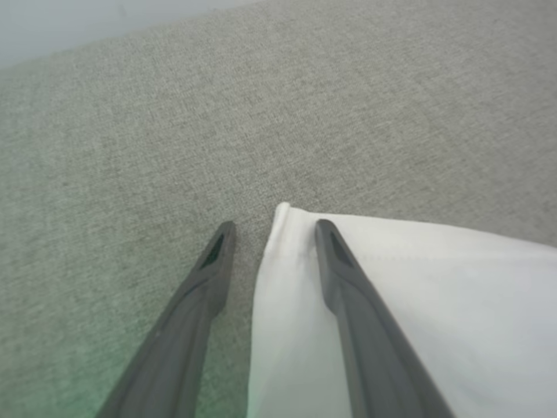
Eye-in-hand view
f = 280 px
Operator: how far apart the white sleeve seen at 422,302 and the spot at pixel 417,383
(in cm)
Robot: Approximately 4.1cm.
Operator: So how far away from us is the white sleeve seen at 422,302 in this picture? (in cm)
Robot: Approximately 9.0cm.
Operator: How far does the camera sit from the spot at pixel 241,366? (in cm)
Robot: Approximately 7.8cm.
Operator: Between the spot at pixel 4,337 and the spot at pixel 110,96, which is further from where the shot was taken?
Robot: The spot at pixel 110,96.
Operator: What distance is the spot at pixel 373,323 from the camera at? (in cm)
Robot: Approximately 6.6cm.
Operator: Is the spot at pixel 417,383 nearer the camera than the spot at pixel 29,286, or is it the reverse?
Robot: The spot at pixel 417,383.
